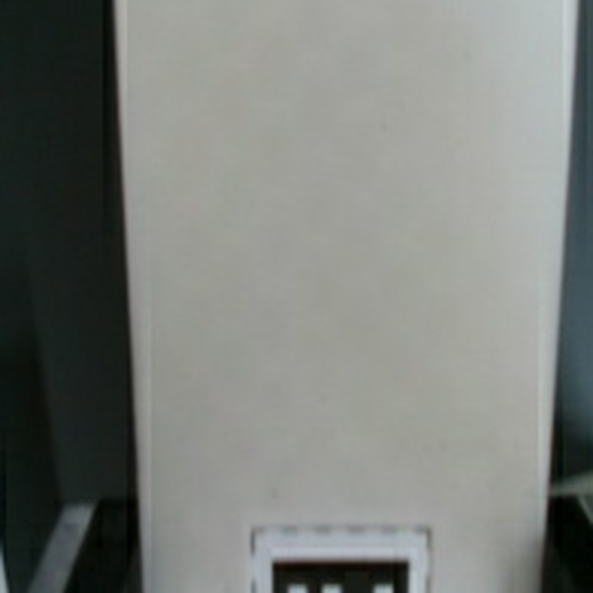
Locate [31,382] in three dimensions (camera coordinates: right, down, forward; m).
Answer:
(-0.126, 0.023, 0.231)

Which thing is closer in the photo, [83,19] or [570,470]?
[83,19]

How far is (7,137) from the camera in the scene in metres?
0.215

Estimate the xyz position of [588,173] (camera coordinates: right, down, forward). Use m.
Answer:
(0.142, -0.034, 0.231)

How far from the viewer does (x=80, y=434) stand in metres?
0.237

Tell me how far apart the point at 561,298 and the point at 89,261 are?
9.08 inches

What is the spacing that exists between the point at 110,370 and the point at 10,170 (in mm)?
67

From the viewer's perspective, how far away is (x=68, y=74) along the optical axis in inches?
8.38

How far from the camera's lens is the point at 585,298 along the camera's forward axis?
9.46 inches

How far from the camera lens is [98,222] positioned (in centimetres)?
22.3

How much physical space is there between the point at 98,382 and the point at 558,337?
0.229 metres

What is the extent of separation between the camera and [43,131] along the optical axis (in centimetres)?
21.5

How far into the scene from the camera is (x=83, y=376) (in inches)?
9.16

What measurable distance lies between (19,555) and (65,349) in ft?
0.217

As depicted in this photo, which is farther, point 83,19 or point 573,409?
point 573,409

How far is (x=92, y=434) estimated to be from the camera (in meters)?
0.237

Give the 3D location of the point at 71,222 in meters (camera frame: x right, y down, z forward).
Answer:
(-0.104, -0.019, 0.222)

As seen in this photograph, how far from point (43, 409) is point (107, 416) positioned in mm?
29

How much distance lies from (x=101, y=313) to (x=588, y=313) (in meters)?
0.241

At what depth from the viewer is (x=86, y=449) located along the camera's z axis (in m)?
0.238
